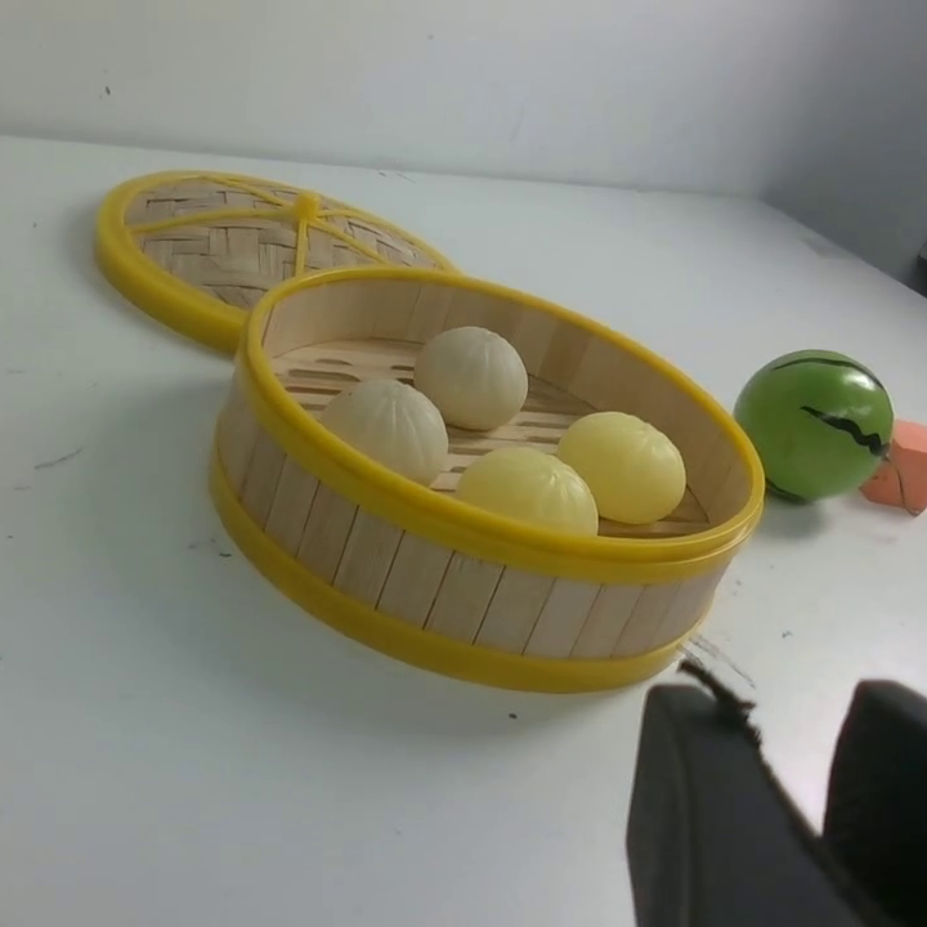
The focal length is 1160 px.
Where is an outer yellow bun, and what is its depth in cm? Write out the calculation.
Pixel: (617, 448)
Edge pixels: (589, 415), (664, 516)
Span in pixels = sqrt((664 - 589)^2 + (516 - 415)^2) = 126 px
Physical span ≈ 5.3 cm
Distance = focal length * physical span / span in pixels = 1160 * 5.3 / 126 = 48.8 cm
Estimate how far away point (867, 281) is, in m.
1.04
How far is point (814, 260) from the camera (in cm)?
105.2
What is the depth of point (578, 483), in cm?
45.1
